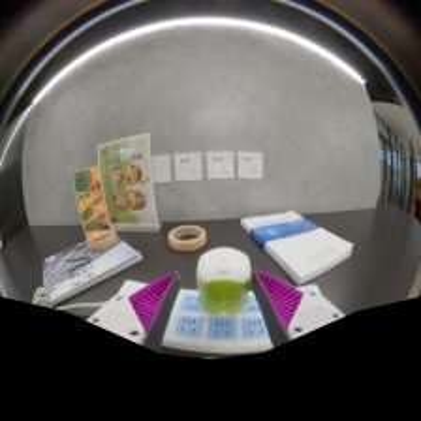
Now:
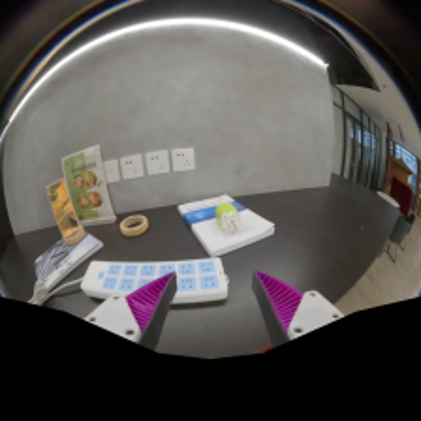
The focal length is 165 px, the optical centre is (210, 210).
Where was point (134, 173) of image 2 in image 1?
[190, 175]
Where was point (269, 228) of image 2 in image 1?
[348, 249]
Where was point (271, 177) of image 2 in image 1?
[333, 195]
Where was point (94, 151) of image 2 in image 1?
[143, 140]
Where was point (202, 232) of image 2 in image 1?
[281, 251]
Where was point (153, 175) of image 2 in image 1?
[213, 180]
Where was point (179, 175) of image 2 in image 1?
[244, 184]
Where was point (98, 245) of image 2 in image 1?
[136, 257]
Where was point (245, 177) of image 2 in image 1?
[310, 193]
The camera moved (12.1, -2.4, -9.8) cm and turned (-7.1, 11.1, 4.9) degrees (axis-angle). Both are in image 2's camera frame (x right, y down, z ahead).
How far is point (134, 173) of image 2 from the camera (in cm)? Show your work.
Match in image 1: (190, 175)
Lens distortion: too large to triangulate
Depth by eye ≈ 58.3 cm
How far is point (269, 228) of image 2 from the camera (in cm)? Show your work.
Match in image 1: (348, 249)
Lens distortion: too large to triangulate
Depth by eye ≈ 46.3 cm
